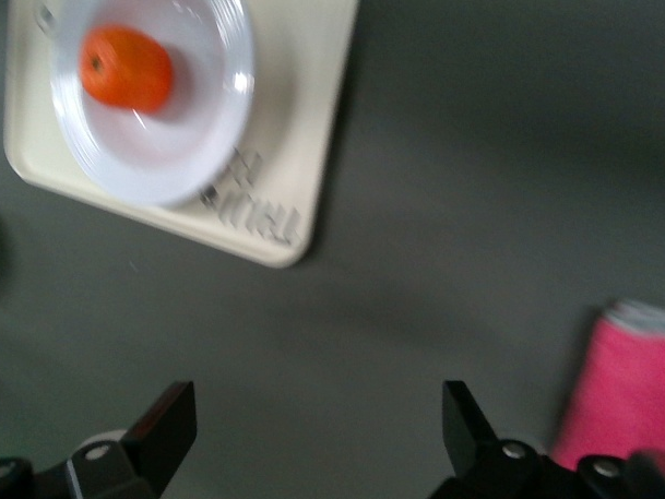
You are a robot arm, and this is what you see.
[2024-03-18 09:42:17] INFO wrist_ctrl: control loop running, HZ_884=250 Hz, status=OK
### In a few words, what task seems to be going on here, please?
Possibly picking or placing fruit

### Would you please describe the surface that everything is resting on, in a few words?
A plain dark grey surface

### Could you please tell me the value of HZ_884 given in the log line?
250 Hz

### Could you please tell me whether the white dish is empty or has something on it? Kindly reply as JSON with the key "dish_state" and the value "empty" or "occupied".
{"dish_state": "occupied"}

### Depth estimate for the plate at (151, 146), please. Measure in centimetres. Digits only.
40.5

